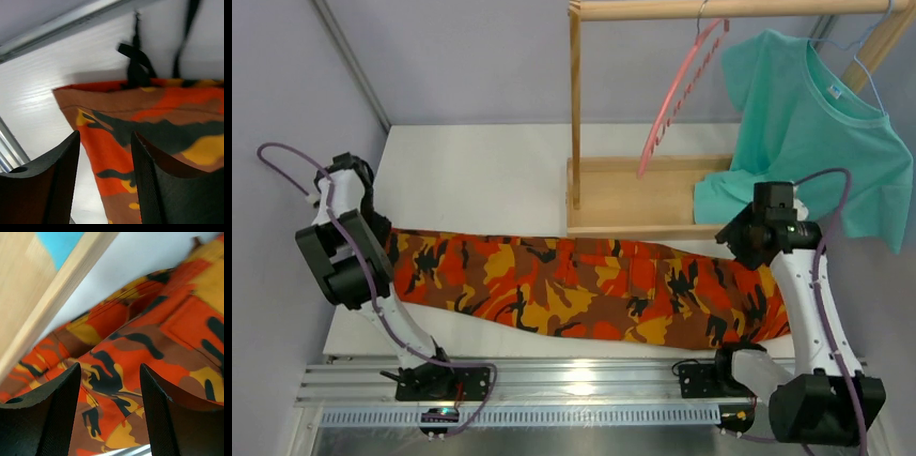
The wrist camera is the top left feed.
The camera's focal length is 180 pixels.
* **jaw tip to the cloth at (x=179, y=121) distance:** 7 centimeters
